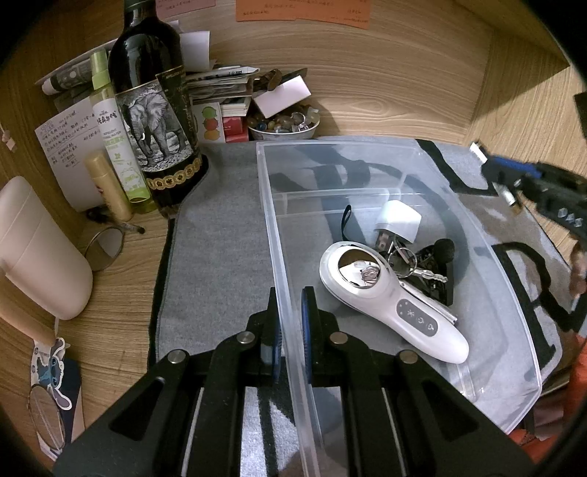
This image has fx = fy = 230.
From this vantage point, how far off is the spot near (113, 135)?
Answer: around 0.160 metres
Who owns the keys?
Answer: The photo doesn't show who owns the keys, so I can't tell.
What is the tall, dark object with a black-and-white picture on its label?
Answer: A bottle
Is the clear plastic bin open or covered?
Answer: Open
